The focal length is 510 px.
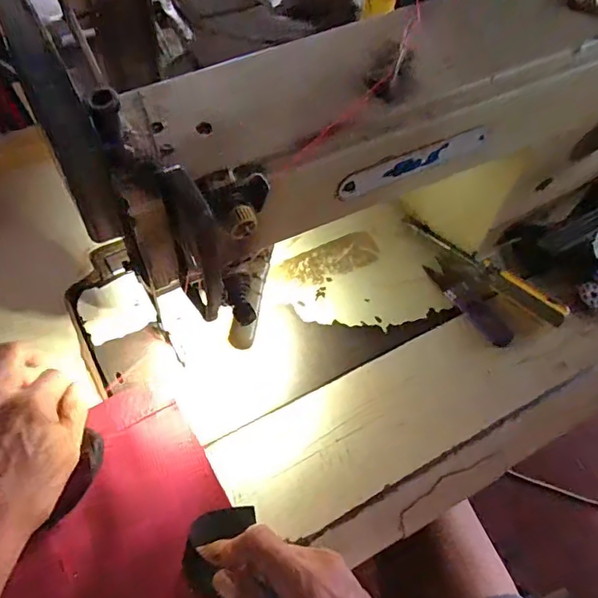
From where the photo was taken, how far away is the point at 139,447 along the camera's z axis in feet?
1.213

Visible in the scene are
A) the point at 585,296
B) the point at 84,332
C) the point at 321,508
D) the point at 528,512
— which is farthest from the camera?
the point at 528,512

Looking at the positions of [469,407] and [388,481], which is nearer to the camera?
[388,481]

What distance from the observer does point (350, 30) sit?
0.920ft

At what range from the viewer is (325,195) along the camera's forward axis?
0.957 feet

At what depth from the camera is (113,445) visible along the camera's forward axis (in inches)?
14.40

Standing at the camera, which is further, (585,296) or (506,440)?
(585,296)

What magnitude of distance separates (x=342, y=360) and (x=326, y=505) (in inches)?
4.87

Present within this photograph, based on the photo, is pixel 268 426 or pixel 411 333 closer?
pixel 268 426

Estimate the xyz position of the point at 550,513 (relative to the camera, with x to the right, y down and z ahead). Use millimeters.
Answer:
(568, 485, 1158)

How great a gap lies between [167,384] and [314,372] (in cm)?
12.3

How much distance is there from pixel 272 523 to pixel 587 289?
1.137 ft

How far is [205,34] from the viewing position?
1.479 m

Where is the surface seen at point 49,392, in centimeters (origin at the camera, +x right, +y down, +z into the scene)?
(-16.2, 6.1, 32.9)

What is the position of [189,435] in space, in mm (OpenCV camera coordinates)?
(-82, 102, 377)

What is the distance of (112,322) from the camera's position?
0.434 metres

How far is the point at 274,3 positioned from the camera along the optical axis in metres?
1.429

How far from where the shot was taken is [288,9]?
1412 mm

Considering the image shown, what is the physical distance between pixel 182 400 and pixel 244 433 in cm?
6.3

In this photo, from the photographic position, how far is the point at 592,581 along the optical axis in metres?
1.117

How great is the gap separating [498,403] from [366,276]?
0.158m

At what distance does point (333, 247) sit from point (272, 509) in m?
0.243

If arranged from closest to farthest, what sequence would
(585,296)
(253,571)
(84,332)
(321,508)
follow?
(253,571)
(321,508)
(84,332)
(585,296)
